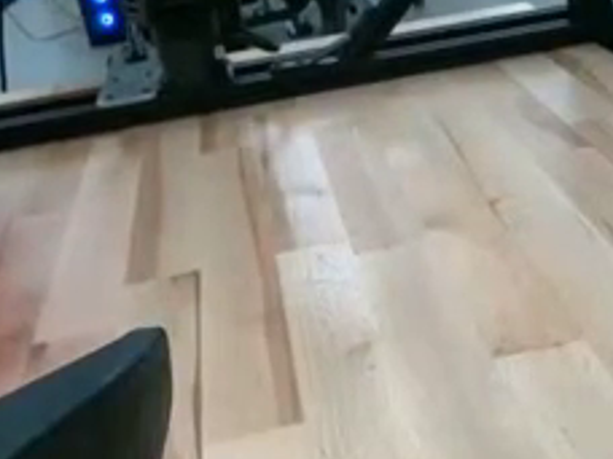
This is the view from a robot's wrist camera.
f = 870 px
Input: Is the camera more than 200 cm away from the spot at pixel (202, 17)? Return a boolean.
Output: false
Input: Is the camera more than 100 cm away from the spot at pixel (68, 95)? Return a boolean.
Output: false
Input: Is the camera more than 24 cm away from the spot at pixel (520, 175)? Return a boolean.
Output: true
